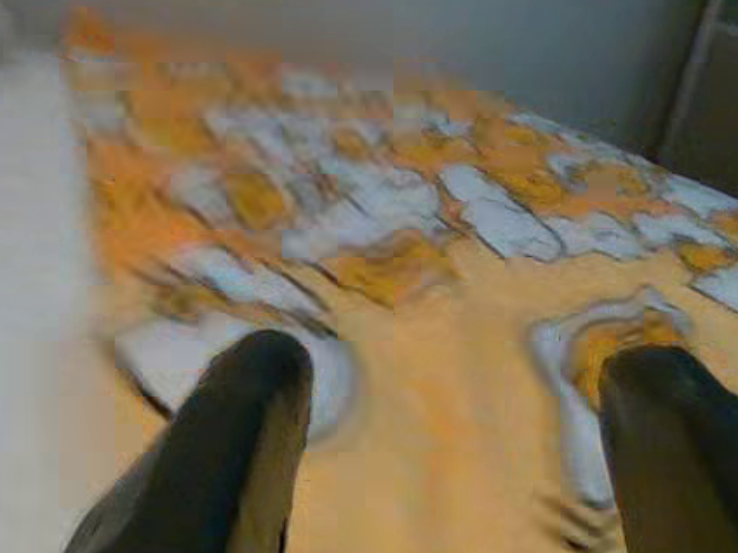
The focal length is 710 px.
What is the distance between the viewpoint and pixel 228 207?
0.656m

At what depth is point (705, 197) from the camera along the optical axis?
0.917m

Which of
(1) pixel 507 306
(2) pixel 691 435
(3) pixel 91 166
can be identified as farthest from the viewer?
(3) pixel 91 166

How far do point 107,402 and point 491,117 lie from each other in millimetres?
920

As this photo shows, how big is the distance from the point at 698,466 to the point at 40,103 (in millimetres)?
991

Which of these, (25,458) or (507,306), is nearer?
(25,458)

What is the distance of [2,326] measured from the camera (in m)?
0.452

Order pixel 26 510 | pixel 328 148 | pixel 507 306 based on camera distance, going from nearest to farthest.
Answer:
pixel 26 510 < pixel 507 306 < pixel 328 148

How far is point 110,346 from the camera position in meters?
0.424

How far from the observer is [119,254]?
54.3cm

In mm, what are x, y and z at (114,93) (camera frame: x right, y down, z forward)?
(-347, -249, 991)

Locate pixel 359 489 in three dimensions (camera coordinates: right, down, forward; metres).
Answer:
(-0.005, 0.102, 0.332)

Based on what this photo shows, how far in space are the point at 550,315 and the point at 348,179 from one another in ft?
1.063

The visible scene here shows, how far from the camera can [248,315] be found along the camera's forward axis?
0.448 metres

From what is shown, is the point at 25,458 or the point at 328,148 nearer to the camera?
the point at 25,458

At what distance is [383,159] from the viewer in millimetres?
872

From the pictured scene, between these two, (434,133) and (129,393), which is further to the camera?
(434,133)

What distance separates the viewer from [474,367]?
0.445 meters

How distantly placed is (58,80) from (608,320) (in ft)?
2.813

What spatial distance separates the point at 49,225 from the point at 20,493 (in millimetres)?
322

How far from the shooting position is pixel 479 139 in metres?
1.029

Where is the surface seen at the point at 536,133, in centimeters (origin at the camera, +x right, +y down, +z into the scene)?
(26.5, -22.6, 112.4)

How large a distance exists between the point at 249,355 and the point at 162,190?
61.2 cm
